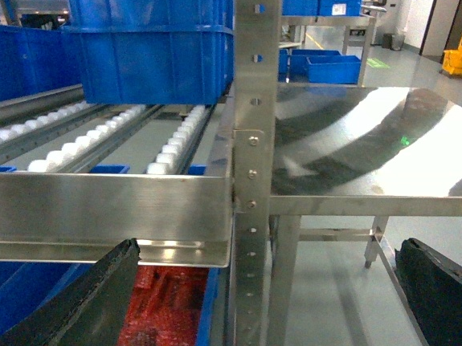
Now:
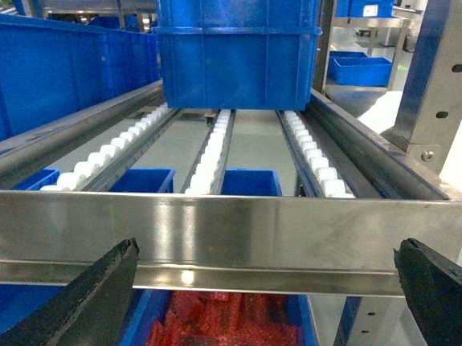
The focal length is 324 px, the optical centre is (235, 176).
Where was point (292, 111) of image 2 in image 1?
[203, 105]
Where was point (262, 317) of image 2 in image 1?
[180, 303]
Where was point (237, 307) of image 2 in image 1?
[157, 293]
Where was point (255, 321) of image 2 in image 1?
[172, 307]
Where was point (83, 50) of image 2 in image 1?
out of view
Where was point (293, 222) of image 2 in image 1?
[69, 196]
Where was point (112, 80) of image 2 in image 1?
[36, 78]
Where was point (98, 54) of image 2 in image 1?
[19, 53]
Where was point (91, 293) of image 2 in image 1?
on the gripper
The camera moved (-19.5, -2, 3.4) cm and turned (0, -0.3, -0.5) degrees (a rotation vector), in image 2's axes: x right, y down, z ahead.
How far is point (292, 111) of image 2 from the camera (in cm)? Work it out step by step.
Match in image 1: (203, 105)
Lens distortion: small
With the camera's turn undone = (203, 105) rotated by (0, 0.3, 0.5) degrees = (205, 105)
Shift in x = 205 − 292 = -87 px
Pixels from centre = 205 − 235 = -30 px
Depth = (focal length × move right − pixels from centre × move ahead) / shift = (324 × (-19.5) − (-30) × 3.4) / (-87) = (-6318 − (-102)) / (-87) = -6216 / (-87) = 71.4 cm
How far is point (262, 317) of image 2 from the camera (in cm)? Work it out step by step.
Match in image 1: (180, 303)
Lens distortion: small
With the camera's turn undone = (180, 303) rotated by (0, 0.3, 0.5) degrees = (181, 302)
Shift in x = 181 − 262 = -81 px
Pixels from centre = 181 − 235 = -54 px
Depth = (focal length × move right − pixels from centre × move ahead) / shift = (324 × (-19.5) − (-54) × 3.4) / (-81) = (-6318 − (-183.6)) / (-81) = -6134.4 / (-81) = 75.7 cm
